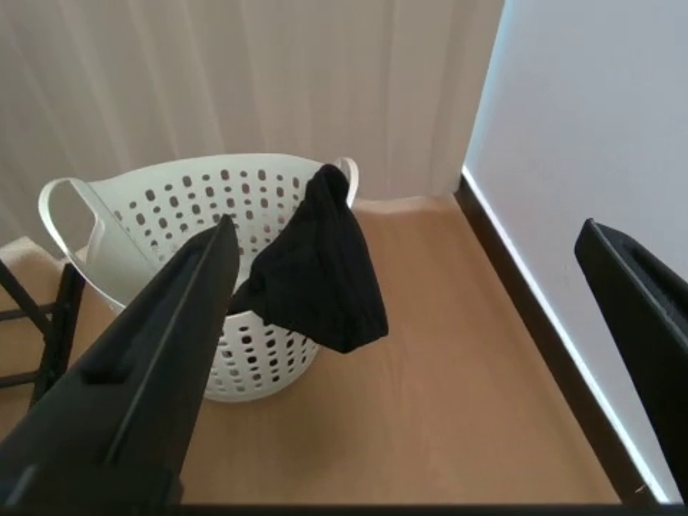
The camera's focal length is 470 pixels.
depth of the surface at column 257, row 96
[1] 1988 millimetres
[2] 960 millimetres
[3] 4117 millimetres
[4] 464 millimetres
2
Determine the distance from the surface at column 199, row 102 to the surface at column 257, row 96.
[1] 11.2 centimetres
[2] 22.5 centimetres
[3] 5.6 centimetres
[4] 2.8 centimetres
1
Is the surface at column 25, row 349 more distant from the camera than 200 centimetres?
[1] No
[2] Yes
1
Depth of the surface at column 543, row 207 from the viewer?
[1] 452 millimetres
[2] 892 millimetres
2
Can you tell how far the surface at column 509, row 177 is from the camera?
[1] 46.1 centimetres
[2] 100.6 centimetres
2
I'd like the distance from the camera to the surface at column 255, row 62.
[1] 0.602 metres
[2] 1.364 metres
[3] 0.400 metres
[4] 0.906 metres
4
